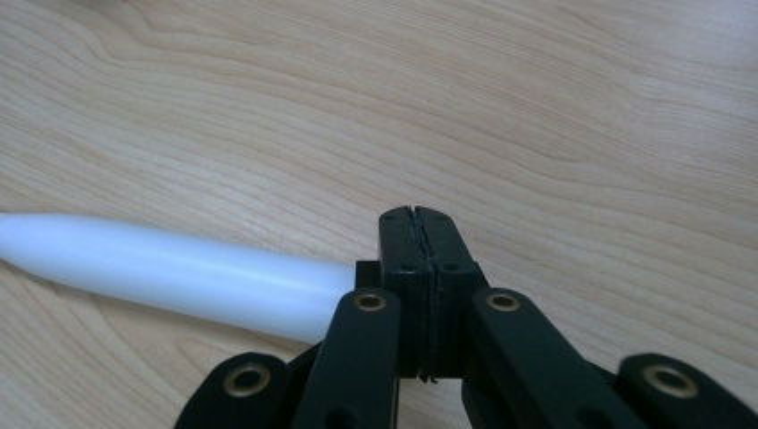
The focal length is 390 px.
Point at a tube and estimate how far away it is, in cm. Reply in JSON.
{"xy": [269, 292], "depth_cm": 9.7}
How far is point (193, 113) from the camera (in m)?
0.175
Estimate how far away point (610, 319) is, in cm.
12.7
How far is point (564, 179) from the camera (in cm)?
15.3
